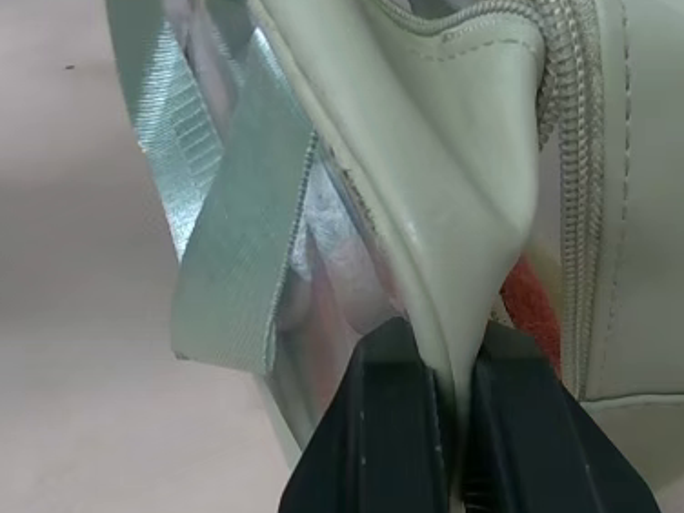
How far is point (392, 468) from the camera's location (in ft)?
0.215

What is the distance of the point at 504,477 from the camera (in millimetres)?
65

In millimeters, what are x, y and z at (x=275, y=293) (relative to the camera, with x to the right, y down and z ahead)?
(-11, 7, 124)

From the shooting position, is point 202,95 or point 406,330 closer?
point 406,330

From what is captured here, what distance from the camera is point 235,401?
0.225 meters

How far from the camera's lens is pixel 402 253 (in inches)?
3.24

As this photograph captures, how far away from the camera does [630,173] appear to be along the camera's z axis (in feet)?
0.305

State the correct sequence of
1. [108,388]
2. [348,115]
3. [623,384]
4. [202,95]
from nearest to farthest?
[348,115] < [623,384] < [202,95] < [108,388]

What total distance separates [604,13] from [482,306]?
0.130 feet

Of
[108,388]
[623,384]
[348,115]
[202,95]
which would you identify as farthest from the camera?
[108,388]

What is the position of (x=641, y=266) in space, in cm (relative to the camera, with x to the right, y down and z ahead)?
(4.3, 0.1, 10.0)

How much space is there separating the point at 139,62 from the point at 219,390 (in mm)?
102

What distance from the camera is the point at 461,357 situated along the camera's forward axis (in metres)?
0.080

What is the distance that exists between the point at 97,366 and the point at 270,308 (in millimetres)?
129

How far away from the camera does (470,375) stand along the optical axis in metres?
0.080

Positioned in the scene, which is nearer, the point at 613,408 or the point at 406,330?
the point at 406,330

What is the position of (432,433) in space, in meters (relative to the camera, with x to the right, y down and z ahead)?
(0.009, 0.017, 0.069)

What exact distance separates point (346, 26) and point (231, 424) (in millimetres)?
155

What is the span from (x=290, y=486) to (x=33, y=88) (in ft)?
1.003

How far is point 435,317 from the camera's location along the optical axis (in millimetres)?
80

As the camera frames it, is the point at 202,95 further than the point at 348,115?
Yes

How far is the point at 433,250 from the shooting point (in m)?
0.082
